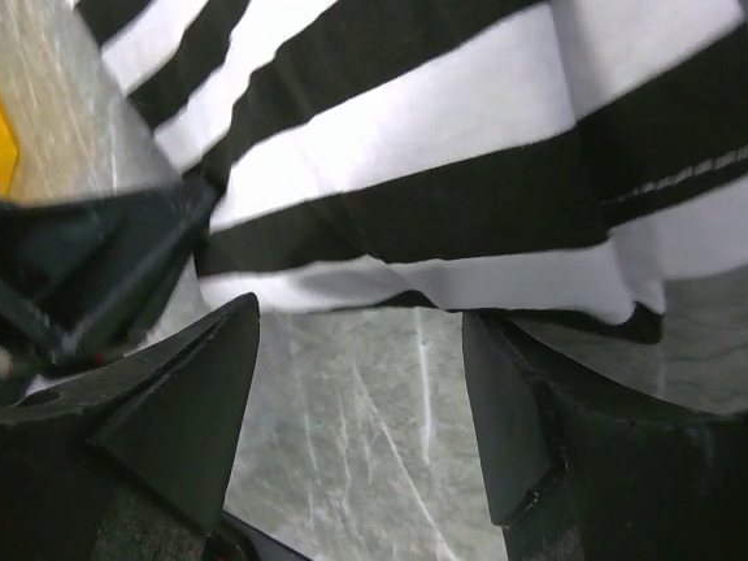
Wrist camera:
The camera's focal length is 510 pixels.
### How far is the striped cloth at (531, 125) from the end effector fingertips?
I estimate 77 millimeters.

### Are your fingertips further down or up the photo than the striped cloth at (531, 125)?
In the photo, the fingertips appear further down.

